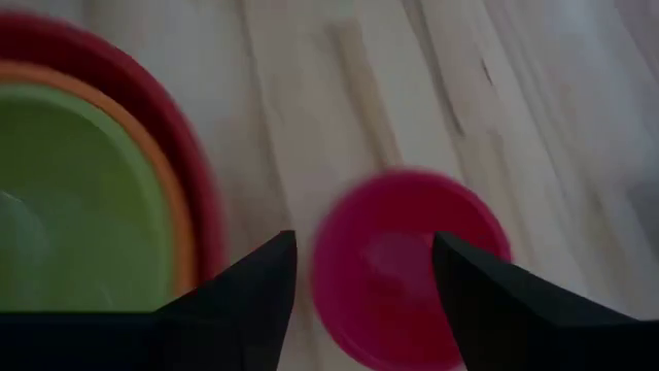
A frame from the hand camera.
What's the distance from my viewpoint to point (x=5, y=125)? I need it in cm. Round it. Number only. 18
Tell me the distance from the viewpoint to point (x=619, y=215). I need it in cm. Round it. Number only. 25
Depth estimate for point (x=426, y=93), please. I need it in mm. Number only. 274
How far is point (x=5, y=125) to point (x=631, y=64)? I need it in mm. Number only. 445
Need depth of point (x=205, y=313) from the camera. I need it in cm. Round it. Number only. 6
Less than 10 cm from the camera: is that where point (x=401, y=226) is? no
